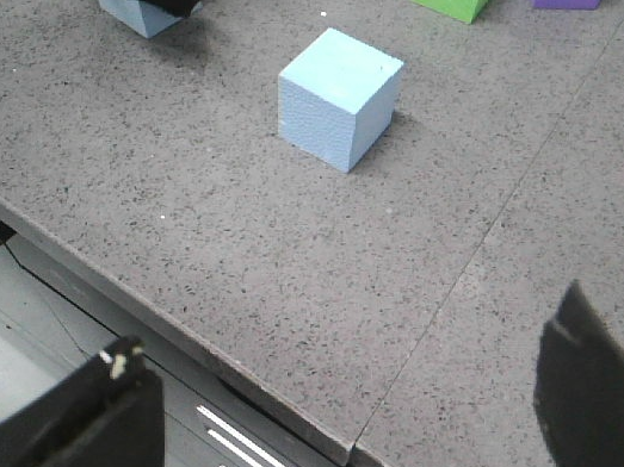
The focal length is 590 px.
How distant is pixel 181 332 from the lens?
0.343 meters

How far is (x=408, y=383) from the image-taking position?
12.85 inches

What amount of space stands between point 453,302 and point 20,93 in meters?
0.339

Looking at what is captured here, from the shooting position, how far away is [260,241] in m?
0.373

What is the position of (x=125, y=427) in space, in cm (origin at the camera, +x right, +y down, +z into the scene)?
(-3.2, 3.3, 10.3)

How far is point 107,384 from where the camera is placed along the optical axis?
97 mm

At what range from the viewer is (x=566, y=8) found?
1.718 feet

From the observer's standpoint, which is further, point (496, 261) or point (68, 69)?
point (68, 69)

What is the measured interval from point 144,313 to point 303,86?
0.171 meters

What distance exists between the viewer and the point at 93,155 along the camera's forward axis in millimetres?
406

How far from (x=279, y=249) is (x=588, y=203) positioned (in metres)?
0.216

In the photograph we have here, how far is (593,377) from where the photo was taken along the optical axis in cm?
9.2

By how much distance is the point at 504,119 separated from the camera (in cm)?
44.3

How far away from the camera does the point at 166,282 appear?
13.94 inches

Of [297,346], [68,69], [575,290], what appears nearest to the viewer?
[575,290]

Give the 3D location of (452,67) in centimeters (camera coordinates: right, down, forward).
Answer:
(11.5, -13.6, 47.4)

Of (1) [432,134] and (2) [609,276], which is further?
(1) [432,134]

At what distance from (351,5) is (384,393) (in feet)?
1.137

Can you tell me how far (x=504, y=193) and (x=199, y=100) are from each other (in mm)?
231

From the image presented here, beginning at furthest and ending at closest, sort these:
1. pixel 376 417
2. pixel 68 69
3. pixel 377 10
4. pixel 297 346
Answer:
pixel 377 10 > pixel 68 69 > pixel 297 346 > pixel 376 417

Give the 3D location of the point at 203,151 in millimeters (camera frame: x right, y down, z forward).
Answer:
(-76, -57, 412)

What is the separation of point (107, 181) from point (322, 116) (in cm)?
14.8

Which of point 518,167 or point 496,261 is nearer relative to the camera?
point 496,261
